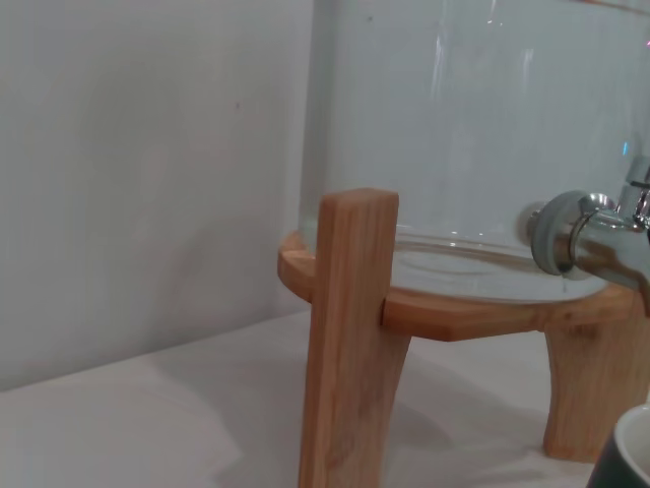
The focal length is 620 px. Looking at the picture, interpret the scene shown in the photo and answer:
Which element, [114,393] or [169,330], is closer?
[114,393]

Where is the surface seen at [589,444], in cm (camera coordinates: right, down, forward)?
(13.8, 10.1, 31.9)

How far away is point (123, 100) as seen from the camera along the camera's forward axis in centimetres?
36.5

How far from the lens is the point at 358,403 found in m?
0.231

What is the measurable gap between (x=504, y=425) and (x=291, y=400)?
12.3 centimetres

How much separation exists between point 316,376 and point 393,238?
57 millimetres

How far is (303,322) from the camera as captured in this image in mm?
481

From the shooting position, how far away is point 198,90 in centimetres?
39.8

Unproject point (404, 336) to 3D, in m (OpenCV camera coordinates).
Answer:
(0.035, 0.036, 0.251)

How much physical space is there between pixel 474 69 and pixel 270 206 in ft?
0.853

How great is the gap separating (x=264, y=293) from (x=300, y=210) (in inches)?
8.04

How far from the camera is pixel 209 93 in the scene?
1.326 feet

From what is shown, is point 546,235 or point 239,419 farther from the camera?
point 239,419

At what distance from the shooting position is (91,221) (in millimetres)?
371

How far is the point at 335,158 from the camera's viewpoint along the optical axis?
255mm

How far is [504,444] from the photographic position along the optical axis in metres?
0.337

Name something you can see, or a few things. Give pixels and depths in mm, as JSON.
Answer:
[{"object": "faucet", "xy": [584, 239], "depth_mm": 221}]

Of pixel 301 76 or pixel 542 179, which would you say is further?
pixel 301 76
